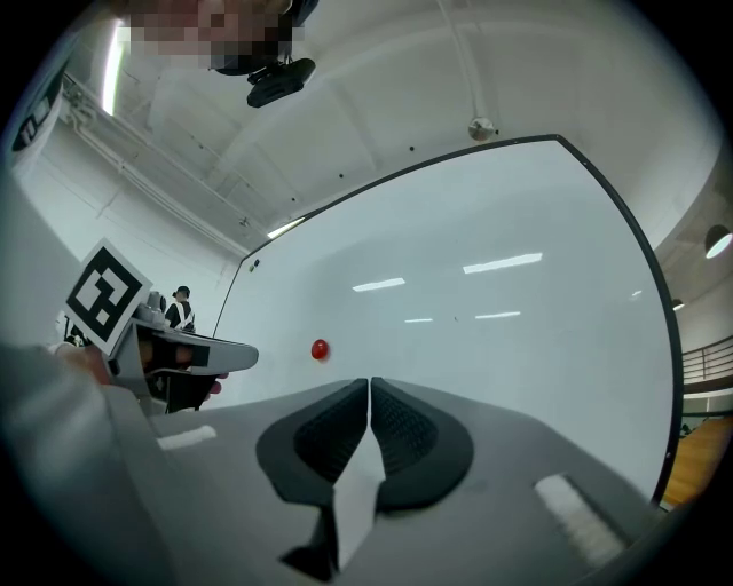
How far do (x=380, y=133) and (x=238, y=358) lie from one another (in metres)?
2.56

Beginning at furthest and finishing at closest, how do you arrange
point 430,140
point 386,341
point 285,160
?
point 285,160 → point 430,140 → point 386,341

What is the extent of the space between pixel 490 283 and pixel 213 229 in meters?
3.64

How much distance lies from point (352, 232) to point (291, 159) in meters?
2.71

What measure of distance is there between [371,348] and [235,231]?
362.1 centimetres

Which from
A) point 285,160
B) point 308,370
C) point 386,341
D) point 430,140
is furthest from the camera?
point 285,160

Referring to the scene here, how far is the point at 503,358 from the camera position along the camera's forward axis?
0.420ft

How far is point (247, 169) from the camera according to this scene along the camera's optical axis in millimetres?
2111

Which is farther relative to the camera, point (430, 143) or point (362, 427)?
point (430, 143)

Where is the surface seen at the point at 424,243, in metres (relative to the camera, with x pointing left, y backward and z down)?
(-0.079, -0.225, -0.067)

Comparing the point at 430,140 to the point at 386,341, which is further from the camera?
the point at 430,140

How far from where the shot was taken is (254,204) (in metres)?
2.75

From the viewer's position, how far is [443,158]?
275 millimetres

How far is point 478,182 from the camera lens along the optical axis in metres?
0.21

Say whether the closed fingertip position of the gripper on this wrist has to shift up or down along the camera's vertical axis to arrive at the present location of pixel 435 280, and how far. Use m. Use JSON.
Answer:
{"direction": "up", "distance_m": 0.066}

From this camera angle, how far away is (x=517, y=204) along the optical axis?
0.17 meters

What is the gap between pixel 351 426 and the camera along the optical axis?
8.0cm

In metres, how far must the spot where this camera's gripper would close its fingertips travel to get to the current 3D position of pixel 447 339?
0.11

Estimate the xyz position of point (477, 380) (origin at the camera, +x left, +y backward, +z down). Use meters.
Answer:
(-0.102, -0.133, 0.082)

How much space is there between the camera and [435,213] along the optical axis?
0.23 m

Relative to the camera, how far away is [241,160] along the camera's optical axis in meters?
1.95

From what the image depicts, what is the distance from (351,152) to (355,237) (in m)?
2.42

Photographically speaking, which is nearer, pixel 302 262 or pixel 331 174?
pixel 302 262

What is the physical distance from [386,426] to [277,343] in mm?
299

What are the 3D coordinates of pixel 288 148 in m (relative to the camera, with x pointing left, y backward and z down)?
(1.088, -1.877, -2.005)

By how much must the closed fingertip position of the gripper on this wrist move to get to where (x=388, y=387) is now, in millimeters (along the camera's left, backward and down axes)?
(-20, 17, 1)

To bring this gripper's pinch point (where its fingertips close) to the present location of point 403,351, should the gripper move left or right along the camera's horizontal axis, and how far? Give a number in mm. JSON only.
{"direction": "right", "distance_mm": 48}
